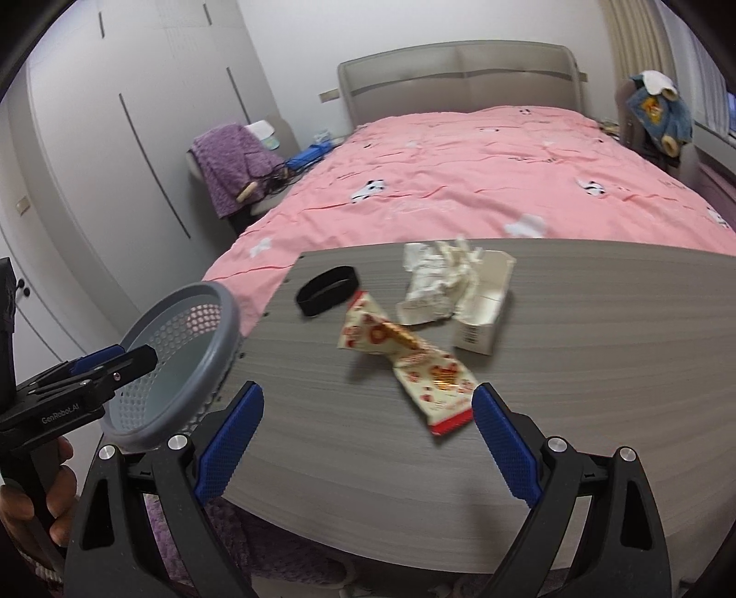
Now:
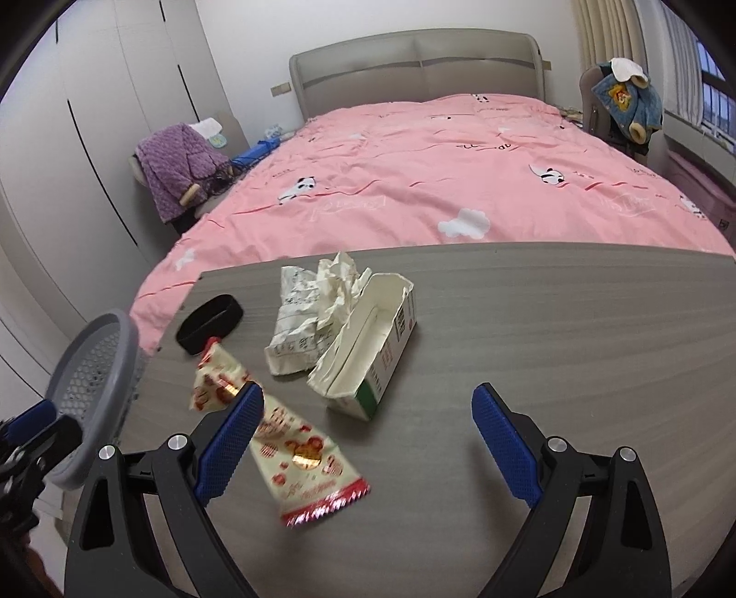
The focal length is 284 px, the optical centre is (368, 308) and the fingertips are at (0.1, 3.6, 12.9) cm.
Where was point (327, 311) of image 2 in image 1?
[453, 275]
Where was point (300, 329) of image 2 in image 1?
[433, 287]
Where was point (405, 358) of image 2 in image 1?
[505, 314]
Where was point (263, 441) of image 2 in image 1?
[408, 370]
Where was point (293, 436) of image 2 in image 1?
[439, 362]
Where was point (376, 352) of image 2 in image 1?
[494, 303]
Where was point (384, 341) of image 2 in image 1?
[499, 297]
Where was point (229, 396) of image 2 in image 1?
[386, 333]
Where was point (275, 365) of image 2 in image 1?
[407, 317]
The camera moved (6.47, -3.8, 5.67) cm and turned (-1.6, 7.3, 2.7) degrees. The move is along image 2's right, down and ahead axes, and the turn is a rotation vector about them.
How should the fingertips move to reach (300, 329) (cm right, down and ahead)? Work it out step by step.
In image 1: (433, 287)
Lens distortion: small
Corrected for the turn = (433, 287) rotated by (1.6, -7.3, -2.7) degrees = (395, 277)
Disparity in x = 395 - 300 = 95 px
Pixels from centre = 395 - 368 = 27 px
Depth = (focal length · move right - pixels from centre · move ahead) / disparity = (284 · 6.47 - 27 · 5.67) / 95 = (1837.48 - 153.09) / 95 = 1684.39 / 95 = 17.7 cm
Right of the camera ≈ -4.4 cm
Down from the camera ≈ 1.4 cm
From the fingertips = (right, down, depth) - fingertips = (-4.4, 1.4, 17.7) - (0.1, 3.6, 12.9) = (-4.5, -2.2, 4.8) cm
Would the fingertips close on that exact spot? no
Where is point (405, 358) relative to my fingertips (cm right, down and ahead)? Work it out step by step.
In image 1: (505, 314)
Lens distortion: too large to triangulate
Estimated depth ≈ 17.7 cm
Right of the camera = (x - centre x) · depth / focal length = (405 - 368) · 17.7 / 284 = 2.3 cm
Down from the camera = (y - centre y) · depth / focal length = (358 - 308) · 17.7 / 284 = 3.1 cm
From the fingertips = (right, down, depth) - fingertips = (2.3, 3.1, 17.7) - (0.1, 3.6, 12.9) = (2.2, -0.5, 4.8) cm
Would the fingertips close on that exact spot? no
